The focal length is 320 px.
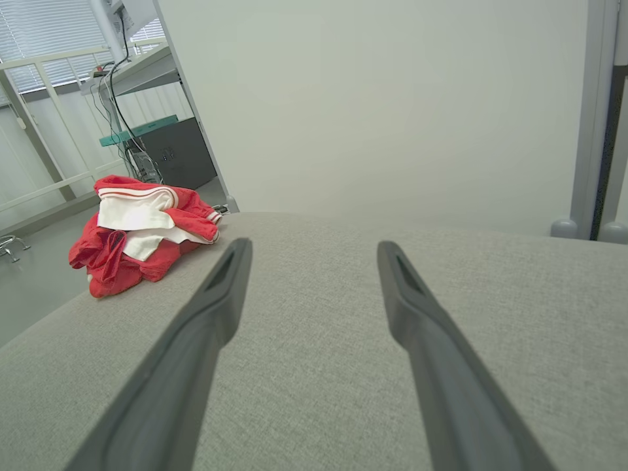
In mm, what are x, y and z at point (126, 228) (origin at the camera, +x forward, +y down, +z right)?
(425, -9, -248)

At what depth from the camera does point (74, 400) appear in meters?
0.283

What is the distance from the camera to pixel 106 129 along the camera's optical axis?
8.767 feet

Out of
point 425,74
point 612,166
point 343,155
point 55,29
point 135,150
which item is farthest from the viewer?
point 55,29

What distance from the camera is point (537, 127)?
1.650 ft

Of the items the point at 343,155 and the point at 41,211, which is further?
the point at 41,211

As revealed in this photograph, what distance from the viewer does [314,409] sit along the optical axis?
0.211 m

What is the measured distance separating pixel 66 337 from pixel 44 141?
110.81 inches

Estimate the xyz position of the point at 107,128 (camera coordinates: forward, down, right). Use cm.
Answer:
(267.2, -90.0, -173.4)

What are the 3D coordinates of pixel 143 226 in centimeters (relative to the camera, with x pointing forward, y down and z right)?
(42.4, -1.2, -22.5)

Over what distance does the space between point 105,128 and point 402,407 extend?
126.57 inches

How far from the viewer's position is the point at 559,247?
0.313 meters

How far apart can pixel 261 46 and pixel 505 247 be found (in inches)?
27.70

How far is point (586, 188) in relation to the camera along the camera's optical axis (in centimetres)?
50.3

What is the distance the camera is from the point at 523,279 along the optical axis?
0.272m

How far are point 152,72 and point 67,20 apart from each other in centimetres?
190.9

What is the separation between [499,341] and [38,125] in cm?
321.7

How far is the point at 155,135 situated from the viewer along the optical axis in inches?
76.90

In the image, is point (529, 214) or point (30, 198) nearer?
point (529, 214)

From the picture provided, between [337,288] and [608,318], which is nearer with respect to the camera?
[608,318]

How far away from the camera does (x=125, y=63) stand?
139.9 cm

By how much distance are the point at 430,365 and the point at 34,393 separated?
40.4cm

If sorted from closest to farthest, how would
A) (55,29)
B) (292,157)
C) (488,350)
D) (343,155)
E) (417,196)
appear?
(488,350) < (417,196) < (343,155) < (292,157) < (55,29)
